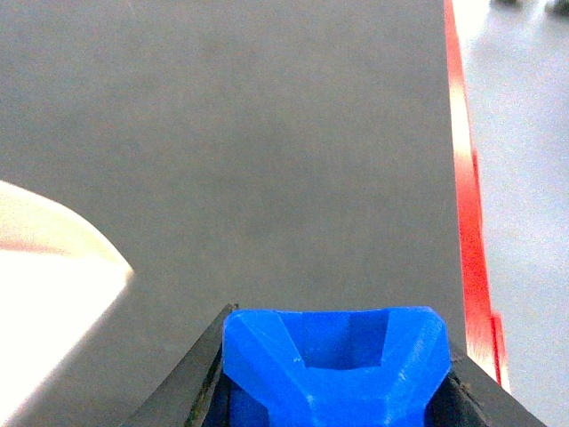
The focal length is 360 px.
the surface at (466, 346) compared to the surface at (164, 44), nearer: The surface at (466, 346)
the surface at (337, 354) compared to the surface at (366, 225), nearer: The surface at (337, 354)
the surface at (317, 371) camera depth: 2.5 in
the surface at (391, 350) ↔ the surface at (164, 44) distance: 30.4 in
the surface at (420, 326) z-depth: 2.9 in
